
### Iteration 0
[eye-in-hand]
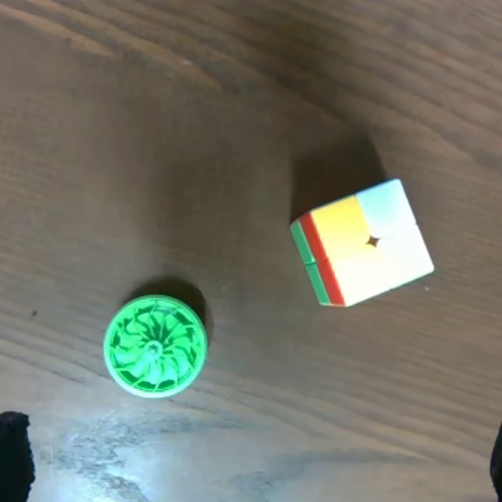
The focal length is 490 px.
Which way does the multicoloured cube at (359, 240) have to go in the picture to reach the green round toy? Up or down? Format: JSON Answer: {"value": "down"}
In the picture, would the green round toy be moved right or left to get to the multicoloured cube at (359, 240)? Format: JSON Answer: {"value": "right"}

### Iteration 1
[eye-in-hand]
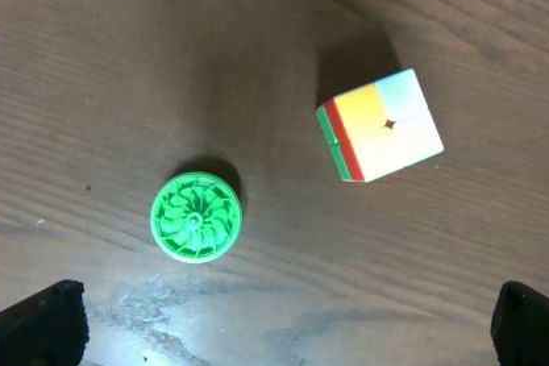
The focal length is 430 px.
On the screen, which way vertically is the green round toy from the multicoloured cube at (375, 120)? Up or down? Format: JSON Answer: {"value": "down"}
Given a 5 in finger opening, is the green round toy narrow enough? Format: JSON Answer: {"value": true}
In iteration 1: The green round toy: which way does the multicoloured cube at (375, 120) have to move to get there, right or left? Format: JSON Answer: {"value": "left"}
